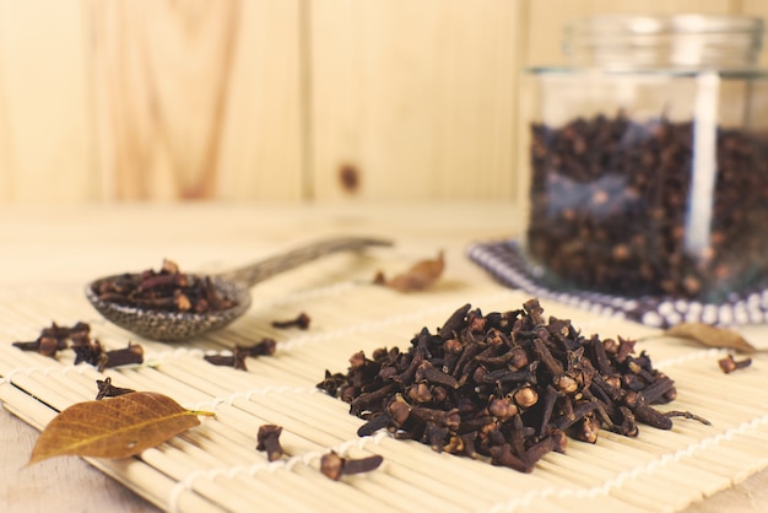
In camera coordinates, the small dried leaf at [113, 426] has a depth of 16.4 inches.
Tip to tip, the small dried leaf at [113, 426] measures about 2.1 inches.
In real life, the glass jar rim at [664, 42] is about 3.1 inches long.
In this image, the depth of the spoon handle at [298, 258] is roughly 23.8 inches.
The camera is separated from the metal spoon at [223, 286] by 21.5 inches.
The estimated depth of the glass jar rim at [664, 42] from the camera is 22.6 inches.
